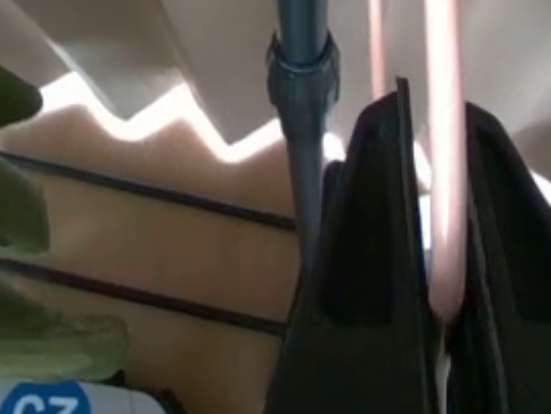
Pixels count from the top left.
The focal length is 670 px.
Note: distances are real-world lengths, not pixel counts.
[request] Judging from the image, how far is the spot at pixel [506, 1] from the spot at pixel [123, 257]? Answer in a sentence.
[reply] The spot at pixel [506, 1] and the spot at pixel [123, 257] are 734 millimeters apart.
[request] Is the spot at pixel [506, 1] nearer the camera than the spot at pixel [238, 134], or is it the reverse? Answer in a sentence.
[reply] The spot at pixel [506, 1] and the spot at pixel [238, 134] differ in depth, and the closer of them is the spot at pixel [506, 1].
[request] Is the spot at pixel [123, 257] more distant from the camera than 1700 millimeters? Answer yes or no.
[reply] no
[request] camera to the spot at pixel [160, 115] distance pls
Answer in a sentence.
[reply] In camera coordinates, the spot at pixel [160, 115] has a depth of 1081 millimeters.
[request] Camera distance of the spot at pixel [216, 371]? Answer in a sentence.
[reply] The z-distance from the camera to the spot at pixel [216, 371] is 1047 millimeters.
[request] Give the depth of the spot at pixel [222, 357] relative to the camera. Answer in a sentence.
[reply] In this image, the depth of the spot at pixel [222, 357] is roughly 1049 millimeters.
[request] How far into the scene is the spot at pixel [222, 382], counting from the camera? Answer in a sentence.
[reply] The camera is separated from the spot at pixel [222, 382] by 1045 millimeters.
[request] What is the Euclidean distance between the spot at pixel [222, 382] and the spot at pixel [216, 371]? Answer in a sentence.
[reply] The vector from the spot at pixel [222, 382] to the spot at pixel [216, 371] has a length of 18 millimeters.
